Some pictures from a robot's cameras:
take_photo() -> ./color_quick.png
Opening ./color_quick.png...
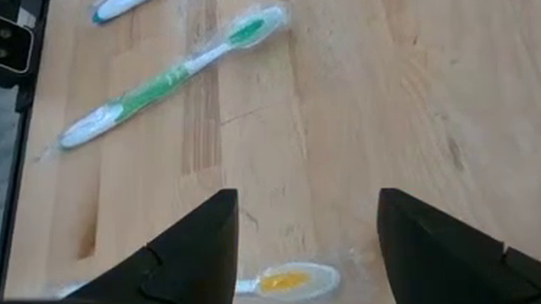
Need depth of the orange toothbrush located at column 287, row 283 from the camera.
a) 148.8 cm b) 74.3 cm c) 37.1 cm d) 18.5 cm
d
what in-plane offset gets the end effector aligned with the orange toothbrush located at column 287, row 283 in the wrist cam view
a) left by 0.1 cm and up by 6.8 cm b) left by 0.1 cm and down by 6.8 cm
b
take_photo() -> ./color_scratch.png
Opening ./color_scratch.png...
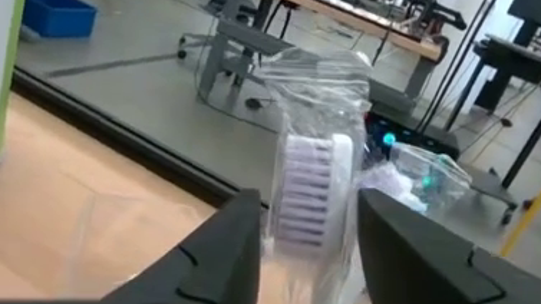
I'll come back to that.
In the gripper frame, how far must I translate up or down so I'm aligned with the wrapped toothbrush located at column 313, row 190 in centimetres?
up by 0.2 cm
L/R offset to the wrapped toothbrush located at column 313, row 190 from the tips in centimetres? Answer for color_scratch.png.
right by 0.2 cm
